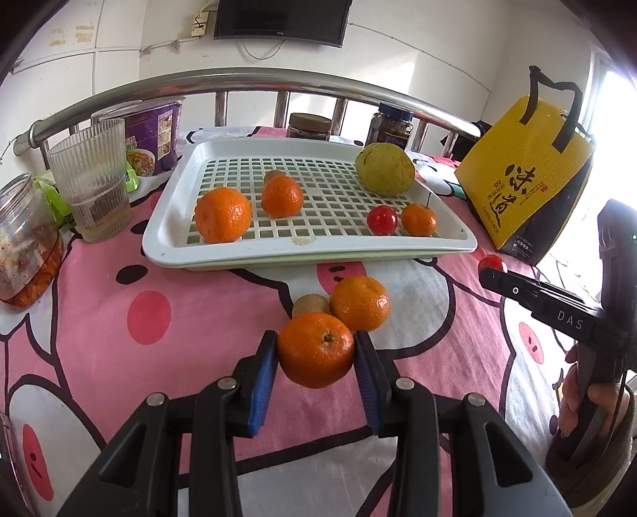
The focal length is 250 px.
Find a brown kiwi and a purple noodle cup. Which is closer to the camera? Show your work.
Brown kiwi: pixel (311, 305), depth ≈ 15.0 cm
Purple noodle cup: pixel (153, 133), depth ≈ 22.3 cm
Depths: 15.0 < 22.3
Answer: brown kiwi
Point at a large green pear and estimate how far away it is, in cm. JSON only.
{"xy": [384, 169], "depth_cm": 25.2}
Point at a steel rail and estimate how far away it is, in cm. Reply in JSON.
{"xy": [239, 84], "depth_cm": 38.8}
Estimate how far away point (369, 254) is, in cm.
17.5
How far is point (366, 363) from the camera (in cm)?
9.0
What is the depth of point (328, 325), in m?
0.106
